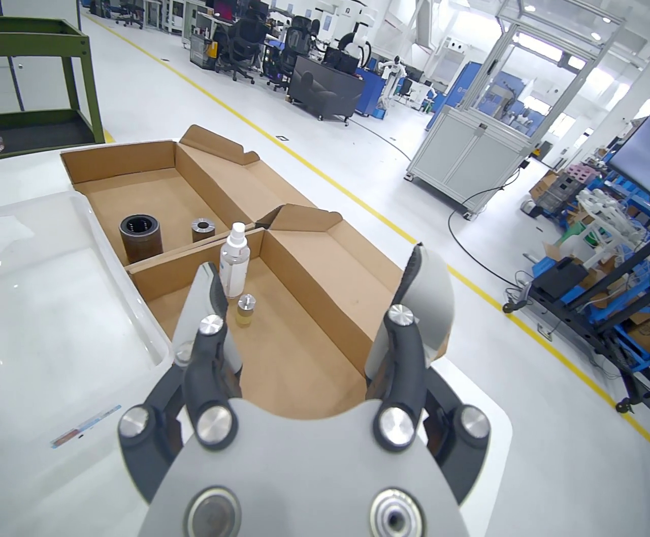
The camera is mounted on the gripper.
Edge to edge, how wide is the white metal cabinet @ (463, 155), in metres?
About 0.953 metres
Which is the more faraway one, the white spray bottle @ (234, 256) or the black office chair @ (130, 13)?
The black office chair
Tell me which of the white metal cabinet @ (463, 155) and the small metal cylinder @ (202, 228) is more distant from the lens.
The white metal cabinet
